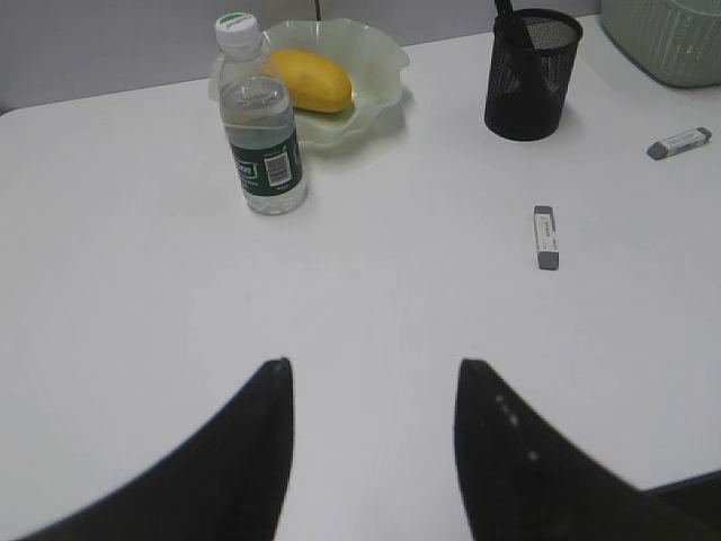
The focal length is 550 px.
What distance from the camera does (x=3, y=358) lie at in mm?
419

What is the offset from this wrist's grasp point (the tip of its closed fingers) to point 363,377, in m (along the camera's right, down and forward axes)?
(-0.001, 0.057, 0.273)

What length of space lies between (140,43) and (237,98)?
0.294m

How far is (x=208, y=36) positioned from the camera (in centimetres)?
64.8

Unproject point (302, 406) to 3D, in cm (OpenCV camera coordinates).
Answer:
(-4.0, 10.6, 38.0)

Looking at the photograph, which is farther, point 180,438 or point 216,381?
point 216,381

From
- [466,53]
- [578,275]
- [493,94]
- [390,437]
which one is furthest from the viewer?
[466,53]

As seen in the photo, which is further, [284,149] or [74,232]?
[74,232]

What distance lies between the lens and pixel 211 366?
1.330 ft

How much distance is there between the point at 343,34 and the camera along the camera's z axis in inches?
25.84

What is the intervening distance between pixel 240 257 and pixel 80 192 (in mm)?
196

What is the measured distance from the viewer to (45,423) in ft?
1.252

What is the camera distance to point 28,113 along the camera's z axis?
2.138ft

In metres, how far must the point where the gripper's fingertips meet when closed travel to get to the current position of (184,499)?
0.057

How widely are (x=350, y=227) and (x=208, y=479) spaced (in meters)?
0.427

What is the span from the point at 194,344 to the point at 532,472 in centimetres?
37.7

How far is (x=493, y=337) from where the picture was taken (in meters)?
0.411

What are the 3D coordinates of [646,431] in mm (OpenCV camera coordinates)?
(182, 115, 358)

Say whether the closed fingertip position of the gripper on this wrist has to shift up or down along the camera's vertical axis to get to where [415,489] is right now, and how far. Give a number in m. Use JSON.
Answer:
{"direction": "down", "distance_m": 0.113}

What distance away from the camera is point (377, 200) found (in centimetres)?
52.1

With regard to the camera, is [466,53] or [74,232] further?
[466,53]

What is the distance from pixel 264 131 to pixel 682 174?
1.269ft

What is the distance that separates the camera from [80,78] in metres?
0.650

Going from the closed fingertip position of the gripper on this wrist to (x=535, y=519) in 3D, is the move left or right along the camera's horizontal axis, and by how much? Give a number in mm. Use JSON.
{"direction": "right", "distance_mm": 19}

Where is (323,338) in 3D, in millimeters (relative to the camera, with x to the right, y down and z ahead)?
(-28, 66, 417)

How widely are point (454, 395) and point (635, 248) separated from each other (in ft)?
0.687

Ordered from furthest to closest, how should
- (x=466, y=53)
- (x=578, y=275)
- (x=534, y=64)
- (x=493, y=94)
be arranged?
(x=466, y=53), (x=493, y=94), (x=534, y=64), (x=578, y=275)
